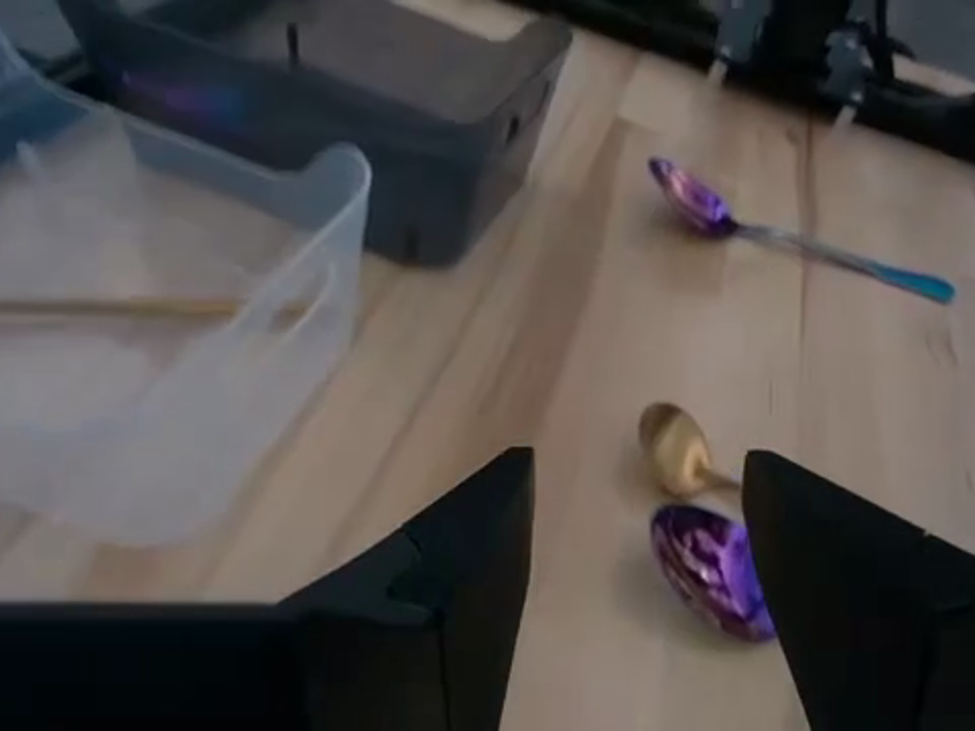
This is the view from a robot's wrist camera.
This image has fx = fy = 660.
<question>If this picture were projected onto a translucent screen, which side would the iridescent purple spoon at (699,539) be on for someone watching from behind it: right or left?</question>
<answer>left</answer>
<question>Moving sideways, through which edge could the iridescent purple spoon at (699,539) leave the frame only after the longer trip: left or right?</question>
<answer>left</answer>
